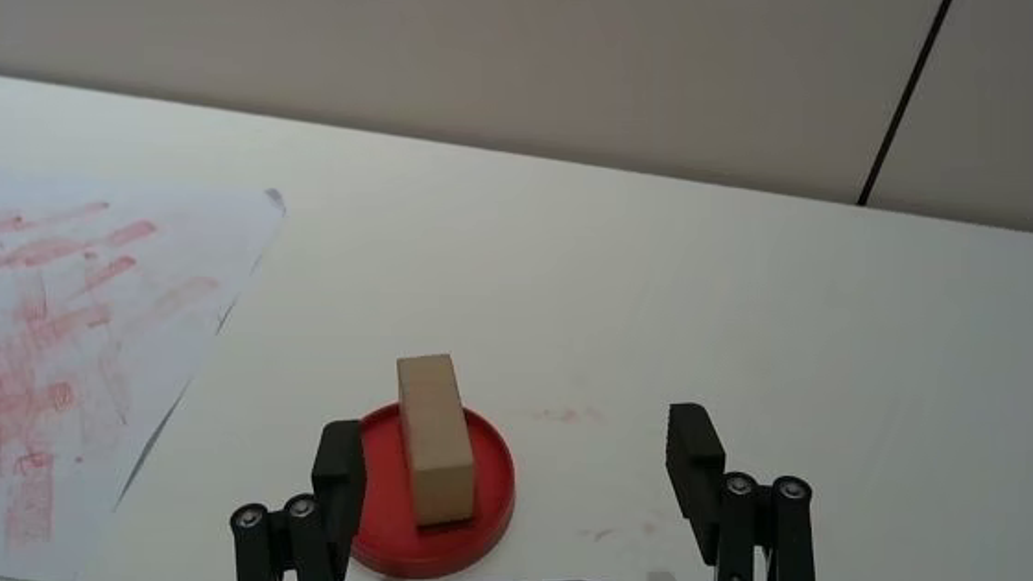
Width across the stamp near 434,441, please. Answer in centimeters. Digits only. 2.0
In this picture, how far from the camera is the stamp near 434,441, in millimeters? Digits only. 226
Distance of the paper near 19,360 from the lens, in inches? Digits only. 11.1
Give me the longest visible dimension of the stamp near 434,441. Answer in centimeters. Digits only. 5.5
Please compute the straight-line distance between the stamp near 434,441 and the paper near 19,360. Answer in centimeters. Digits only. 17.8
